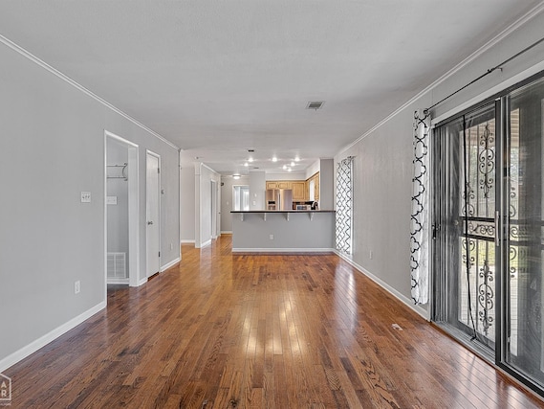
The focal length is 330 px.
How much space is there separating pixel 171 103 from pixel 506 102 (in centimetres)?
342

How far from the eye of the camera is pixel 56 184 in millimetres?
3073

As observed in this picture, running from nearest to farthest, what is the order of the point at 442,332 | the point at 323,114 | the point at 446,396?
the point at 446,396 < the point at 442,332 < the point at 323,114

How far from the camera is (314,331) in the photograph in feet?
10.1

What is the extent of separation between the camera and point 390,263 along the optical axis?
4460 millimetres

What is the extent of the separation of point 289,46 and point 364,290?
339 centimetres

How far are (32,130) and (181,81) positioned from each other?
1350mm

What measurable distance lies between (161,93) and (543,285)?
3777mm

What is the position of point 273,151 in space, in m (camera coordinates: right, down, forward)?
(0.05, -1.20, 7.49)

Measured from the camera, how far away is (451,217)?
311 centimetres

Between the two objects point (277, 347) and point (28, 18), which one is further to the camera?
point (277, 347)

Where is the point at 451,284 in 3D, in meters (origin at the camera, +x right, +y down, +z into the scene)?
(1.74, 0.78, 3.11)

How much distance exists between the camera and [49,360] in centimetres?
260

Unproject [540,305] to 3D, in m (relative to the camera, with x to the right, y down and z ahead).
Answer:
(1.71, 0.64, 2.03)

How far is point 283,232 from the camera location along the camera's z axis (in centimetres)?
825

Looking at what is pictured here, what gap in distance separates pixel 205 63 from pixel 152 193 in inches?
128

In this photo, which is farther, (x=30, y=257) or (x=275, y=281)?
(x=275, y=281)

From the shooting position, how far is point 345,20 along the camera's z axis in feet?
7.20

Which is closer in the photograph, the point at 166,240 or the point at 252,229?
the point at 166,240

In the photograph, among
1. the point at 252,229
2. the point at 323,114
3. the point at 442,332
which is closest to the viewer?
the point at 442,332

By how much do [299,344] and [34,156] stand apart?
2.74 metres

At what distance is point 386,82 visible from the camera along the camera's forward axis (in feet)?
10.8

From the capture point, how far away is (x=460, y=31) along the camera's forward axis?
229 cm
